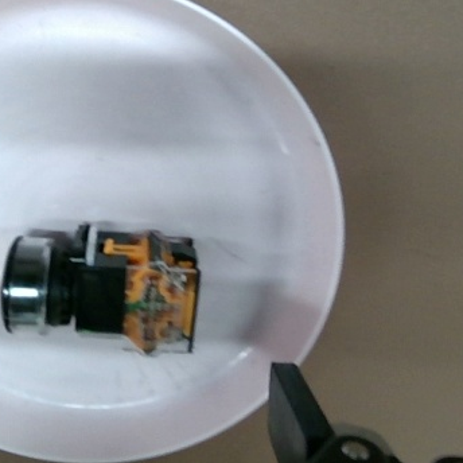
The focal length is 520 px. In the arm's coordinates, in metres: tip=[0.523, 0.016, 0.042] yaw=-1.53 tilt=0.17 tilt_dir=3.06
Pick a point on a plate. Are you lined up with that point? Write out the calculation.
Plate: pixel (39, 101)
Where the gripper would land: (124, 343)
Error right in the image ≈ -0.030 m
Error up in the image ≈ 0.080 m
Image right, in the arm's axes = (cos(yaw), sin(yaw)) = (cos(-1.53), sin(-1.53)) = (0.041, -0.999)
Image up, in the arm's axes = (-sin(yaw), cos(yaw)) = (0.999, 0.041)
Move = error right · image right + error up · image up = -0.030 · (0.041, -0.999) + 0.080 · (0.999, 0.041) = (0.079, 0.033) m
Target = tip + move = (0.523, 0.016) + (0.079, 0.033) = (0.602, 0.049) m
Distance to move = √(0.079² + 0.033²) = 0.086 m
Lined up (within 0.02 m)? 0.086 ≥ 0.02, so no
